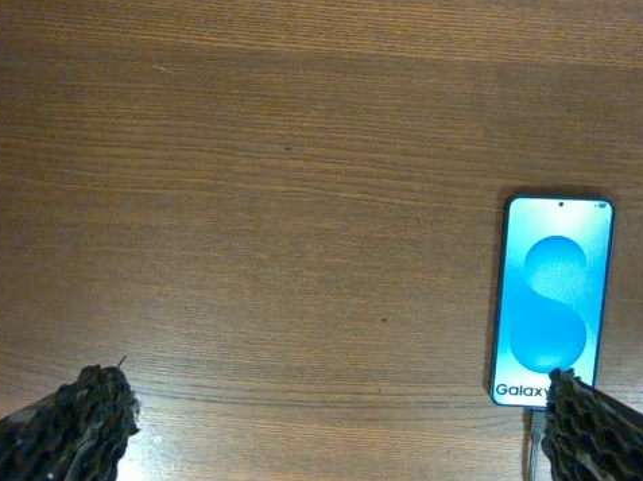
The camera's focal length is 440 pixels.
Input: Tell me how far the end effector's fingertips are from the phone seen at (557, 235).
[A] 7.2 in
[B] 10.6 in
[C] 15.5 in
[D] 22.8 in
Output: B
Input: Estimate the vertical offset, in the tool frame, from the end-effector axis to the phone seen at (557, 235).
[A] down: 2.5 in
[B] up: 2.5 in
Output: A
